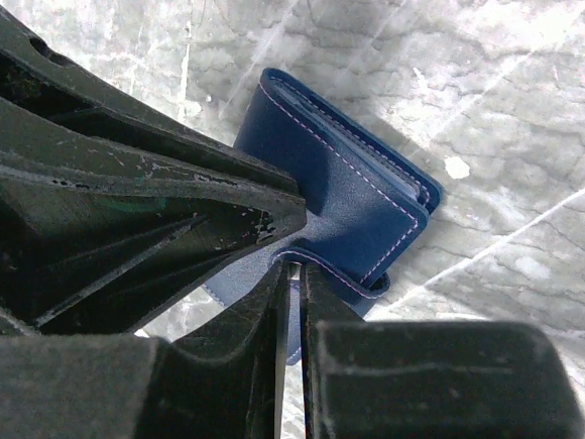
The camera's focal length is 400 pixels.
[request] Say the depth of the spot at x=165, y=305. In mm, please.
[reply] 119 millimetres
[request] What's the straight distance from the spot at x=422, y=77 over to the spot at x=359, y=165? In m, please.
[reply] 0.032 metres
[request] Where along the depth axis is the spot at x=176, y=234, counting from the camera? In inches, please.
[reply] 4.4 inches
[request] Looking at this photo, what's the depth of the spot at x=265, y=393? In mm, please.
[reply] 72 millimetres
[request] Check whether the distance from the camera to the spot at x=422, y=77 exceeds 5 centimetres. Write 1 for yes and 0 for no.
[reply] 1
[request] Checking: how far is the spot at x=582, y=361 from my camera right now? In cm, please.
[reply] 12.4 centimetres
